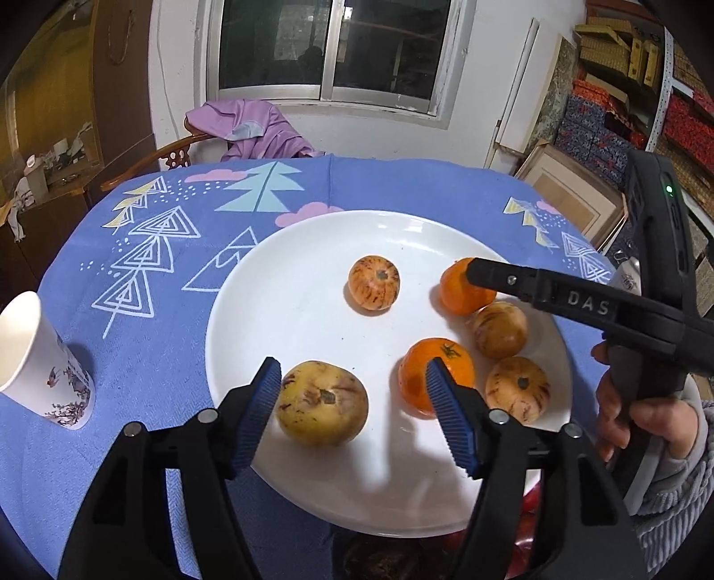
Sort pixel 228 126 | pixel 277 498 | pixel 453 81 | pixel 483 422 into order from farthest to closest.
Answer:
pixel 453 81 → pixel 228 126 → pixel 277 498 → pixel 483 422

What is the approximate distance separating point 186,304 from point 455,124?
1.38 metres

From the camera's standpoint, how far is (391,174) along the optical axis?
0.39 metres

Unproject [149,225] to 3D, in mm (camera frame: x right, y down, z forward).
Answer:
(-241, -82, 253)

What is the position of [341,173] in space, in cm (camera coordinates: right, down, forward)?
(-1.6, -17.2, 36.7)

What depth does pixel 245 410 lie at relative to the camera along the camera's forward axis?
7.8cm

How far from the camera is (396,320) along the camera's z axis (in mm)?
203

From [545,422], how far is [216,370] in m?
0.20

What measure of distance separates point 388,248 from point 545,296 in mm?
162

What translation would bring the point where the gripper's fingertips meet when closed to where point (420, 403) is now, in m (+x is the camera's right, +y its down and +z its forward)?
(0.037, 0.025, 0.007)

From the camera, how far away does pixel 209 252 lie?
0.777ft

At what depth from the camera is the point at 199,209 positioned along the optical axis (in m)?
0.28

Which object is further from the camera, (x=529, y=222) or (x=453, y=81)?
(x=453, y=81)

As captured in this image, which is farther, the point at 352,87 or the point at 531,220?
the point at 352,87

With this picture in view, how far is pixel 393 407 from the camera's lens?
15.6cm

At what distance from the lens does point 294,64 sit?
0.90 m

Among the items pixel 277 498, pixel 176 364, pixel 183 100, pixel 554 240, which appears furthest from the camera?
pixel 183 100

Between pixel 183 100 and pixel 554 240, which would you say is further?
pixel 183 100

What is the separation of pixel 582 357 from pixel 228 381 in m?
0.32

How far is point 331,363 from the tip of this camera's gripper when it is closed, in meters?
0.04

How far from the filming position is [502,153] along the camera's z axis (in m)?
1.19

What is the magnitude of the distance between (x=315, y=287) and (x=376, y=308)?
0.168 ft

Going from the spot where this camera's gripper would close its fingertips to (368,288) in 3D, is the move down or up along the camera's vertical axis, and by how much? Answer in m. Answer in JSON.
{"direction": "up", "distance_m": 0.038}

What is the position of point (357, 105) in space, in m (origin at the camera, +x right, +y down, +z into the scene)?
(0.022, -0.867, 1.046)

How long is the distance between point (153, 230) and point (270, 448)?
275 mm

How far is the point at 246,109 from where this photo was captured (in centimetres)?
71.5

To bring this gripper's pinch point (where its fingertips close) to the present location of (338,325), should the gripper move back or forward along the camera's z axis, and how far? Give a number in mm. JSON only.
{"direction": "forward", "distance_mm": 63}
